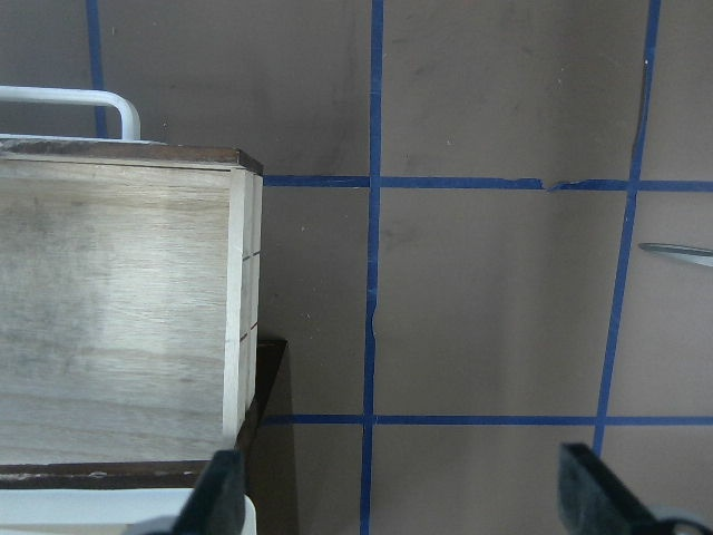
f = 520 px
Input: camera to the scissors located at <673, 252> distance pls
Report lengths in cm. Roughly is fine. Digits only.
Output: 49
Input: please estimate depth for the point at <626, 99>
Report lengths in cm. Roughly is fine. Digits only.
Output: 46
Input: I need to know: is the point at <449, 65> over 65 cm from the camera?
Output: no
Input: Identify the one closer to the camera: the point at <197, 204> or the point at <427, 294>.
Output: point at <197, 204>
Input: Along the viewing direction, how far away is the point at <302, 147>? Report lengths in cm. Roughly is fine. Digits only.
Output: 46
